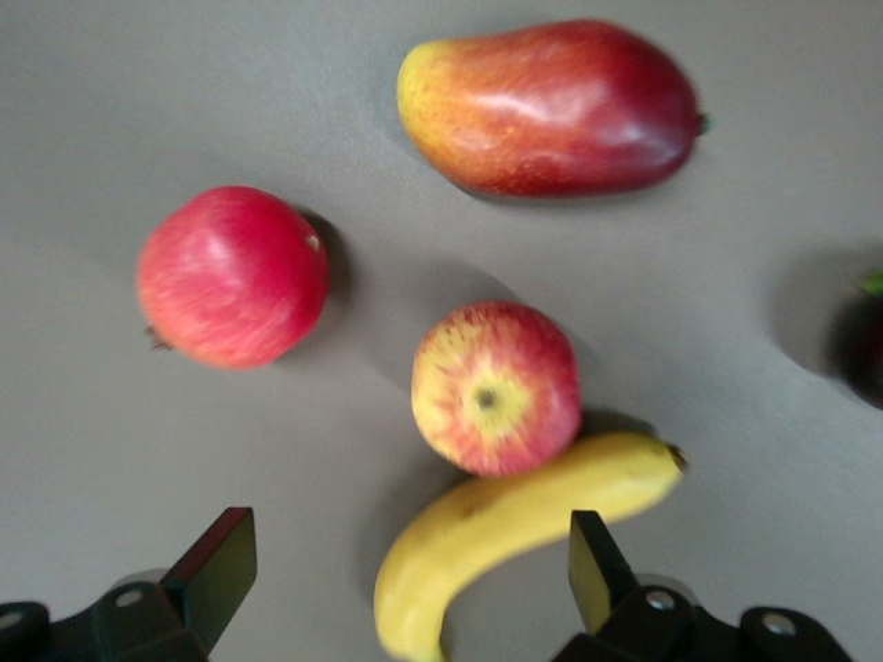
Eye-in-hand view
If the red pomegranate were slid sideways to the farther side edge of the photo, which edge would it reach, right or left?
Answer:
right
When the banana is spotted after the red pomegranate during a straight side-to-side glance across the photo, toward which side, left or right, is the glance moving?
Answer:
right
If the photo were read like a map with north at the top, which of the apple or the banana would be further north?
Answer:
the apple
